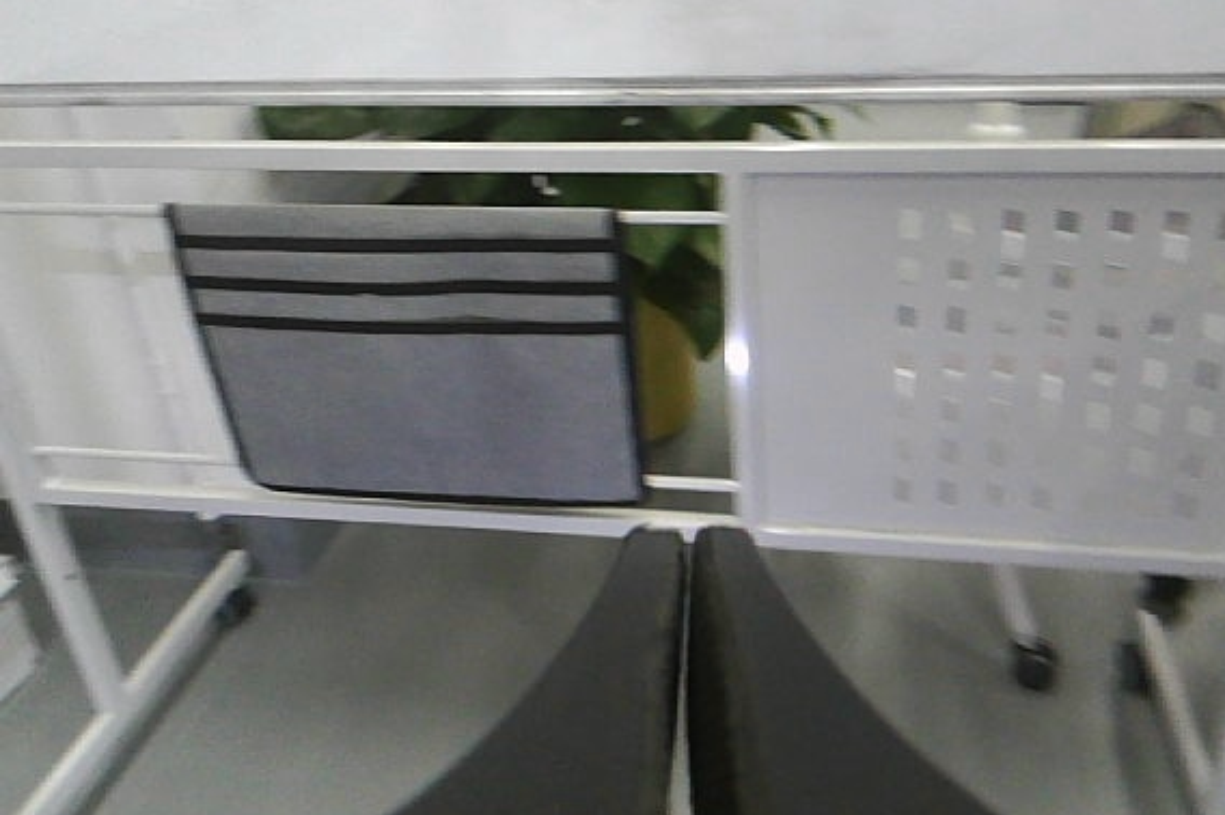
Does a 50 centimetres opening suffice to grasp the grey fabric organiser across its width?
Yes
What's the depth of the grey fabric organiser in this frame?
94.8 centimetres
